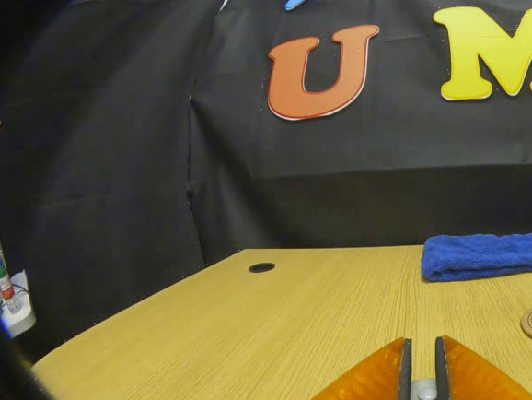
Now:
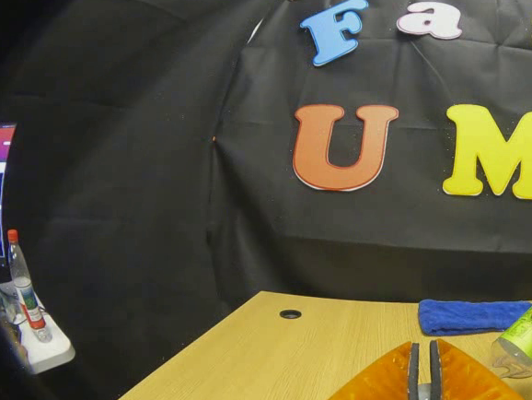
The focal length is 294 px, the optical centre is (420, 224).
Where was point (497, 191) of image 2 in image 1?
[511, 90]
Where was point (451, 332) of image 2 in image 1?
[463, 274]
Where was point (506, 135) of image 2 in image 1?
[510, 32]
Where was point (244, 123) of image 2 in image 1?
[219, 75]
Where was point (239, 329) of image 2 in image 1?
[196, 285]
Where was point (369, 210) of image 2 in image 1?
[355, 132]
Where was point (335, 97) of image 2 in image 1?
[309, 30]
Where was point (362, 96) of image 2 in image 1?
[337, 23]
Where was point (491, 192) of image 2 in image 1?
[504, 92]
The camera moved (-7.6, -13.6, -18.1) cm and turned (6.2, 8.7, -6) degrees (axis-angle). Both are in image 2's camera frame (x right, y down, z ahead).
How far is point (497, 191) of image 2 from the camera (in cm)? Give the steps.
Match in image 1: (511, 90)
Lens distortion: too large to triangulate
Estimated depth ≈ 78.1 cm
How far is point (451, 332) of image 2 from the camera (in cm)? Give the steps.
Match in image 1: (463, 274)
Lens distortion: too large to triangulate
Estimated depth ≈ 59.4 cm
